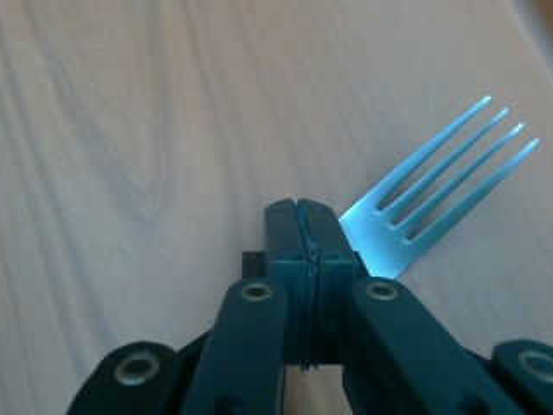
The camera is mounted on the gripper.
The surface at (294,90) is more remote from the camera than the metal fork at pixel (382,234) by 0.023 meters.
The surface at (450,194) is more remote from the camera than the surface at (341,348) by 0.044 meters.
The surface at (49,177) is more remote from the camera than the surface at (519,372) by 0.064 meters.
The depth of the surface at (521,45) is 0.133 meters.
